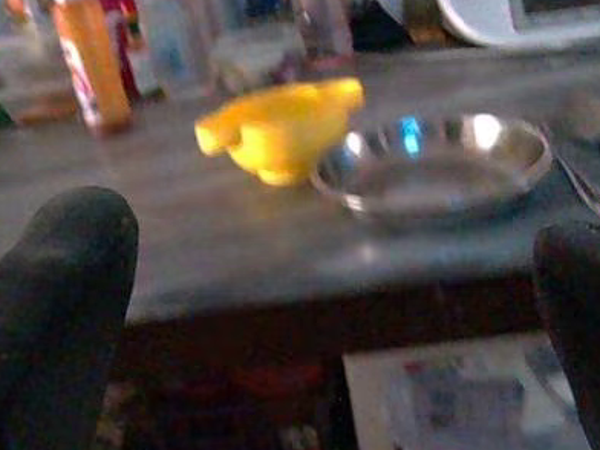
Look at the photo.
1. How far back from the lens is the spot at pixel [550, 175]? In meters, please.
0.42m
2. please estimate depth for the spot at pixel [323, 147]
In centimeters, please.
46cm
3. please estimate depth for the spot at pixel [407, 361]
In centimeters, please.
92cm
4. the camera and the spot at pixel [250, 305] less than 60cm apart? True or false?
true
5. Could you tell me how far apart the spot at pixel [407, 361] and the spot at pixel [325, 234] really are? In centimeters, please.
57cm
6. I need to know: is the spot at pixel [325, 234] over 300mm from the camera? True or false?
true
